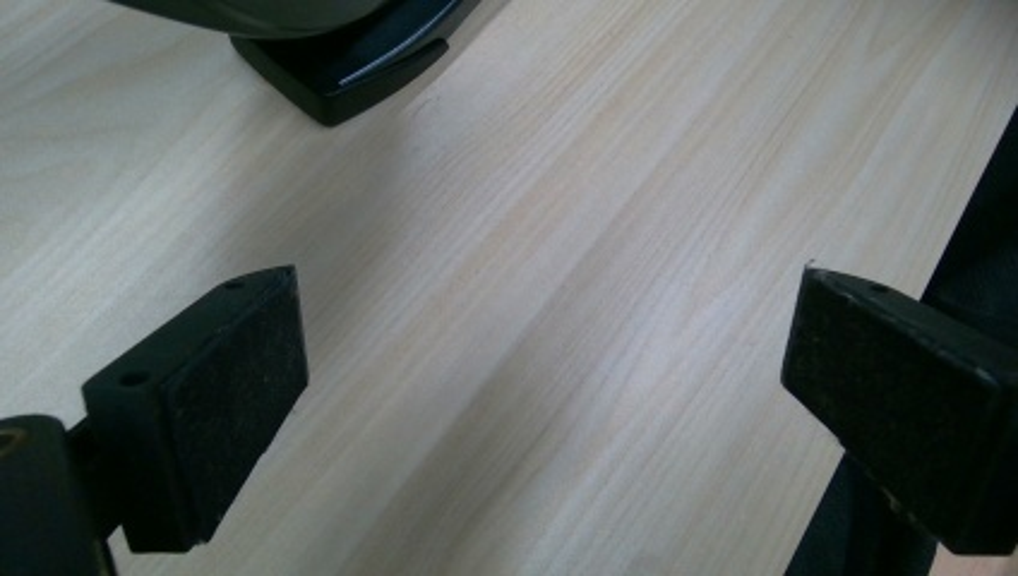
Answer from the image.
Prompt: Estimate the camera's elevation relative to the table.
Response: 0.156 meters.

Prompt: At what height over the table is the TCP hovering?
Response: 0.051 meters.

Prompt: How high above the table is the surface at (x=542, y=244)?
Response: 0.000 meters.

